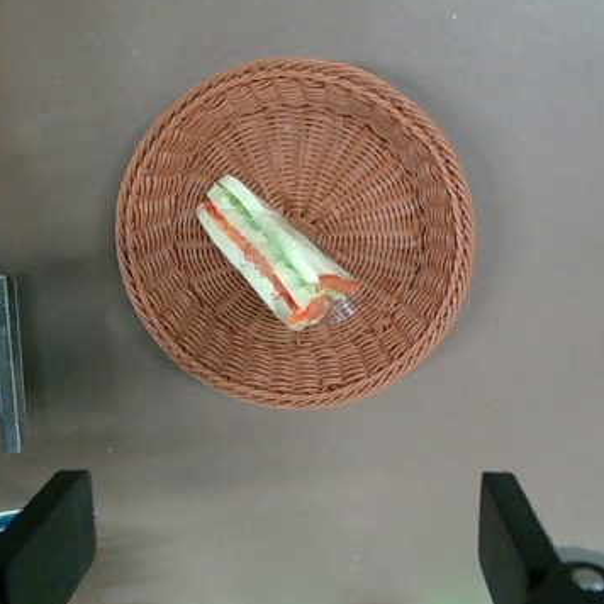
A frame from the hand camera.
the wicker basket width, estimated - 29.2 centimetres.
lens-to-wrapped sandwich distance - 50.0 centimetres.
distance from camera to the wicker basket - 58.3 centimetres.
